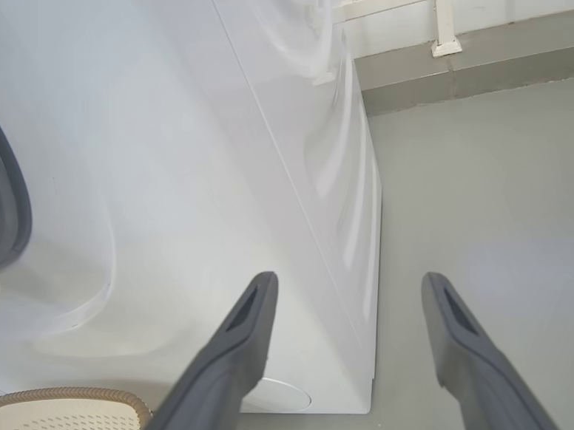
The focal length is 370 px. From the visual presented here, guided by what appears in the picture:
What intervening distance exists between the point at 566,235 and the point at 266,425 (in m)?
0.457

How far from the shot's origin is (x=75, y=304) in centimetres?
32.1

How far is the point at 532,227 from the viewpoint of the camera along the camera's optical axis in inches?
18.52

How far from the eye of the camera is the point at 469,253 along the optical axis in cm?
48.3

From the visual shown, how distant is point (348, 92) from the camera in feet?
1.448

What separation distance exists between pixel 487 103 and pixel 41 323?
82.5cm

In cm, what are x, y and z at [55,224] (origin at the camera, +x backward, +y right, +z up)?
(-25.8, -15.2, -0.6)

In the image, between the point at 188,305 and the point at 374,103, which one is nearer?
the point at 188,305

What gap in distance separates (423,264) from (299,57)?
1.146ft

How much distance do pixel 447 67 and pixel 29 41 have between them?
2.619ft

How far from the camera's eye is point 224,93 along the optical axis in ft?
0.547

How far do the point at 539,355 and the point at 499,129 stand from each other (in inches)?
18.24

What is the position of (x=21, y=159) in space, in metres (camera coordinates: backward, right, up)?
(-0.224, -0.151, 0.031)

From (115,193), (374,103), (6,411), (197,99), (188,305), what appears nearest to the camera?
(197,99)

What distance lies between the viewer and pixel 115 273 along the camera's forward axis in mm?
249

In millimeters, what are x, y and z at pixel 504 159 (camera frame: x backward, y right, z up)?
(-589, 381, 98)

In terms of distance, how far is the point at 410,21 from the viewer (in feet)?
2.716

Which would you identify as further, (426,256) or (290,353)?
(426,256)

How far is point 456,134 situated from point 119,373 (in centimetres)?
67.9

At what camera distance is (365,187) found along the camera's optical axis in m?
0.484

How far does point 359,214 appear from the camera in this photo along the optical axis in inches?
16.57

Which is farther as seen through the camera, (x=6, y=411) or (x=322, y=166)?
(x=6, y=411)

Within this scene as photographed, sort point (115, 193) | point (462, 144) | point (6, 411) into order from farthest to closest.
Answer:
point (462, 144) > point (6, 411) > point (115, 193)
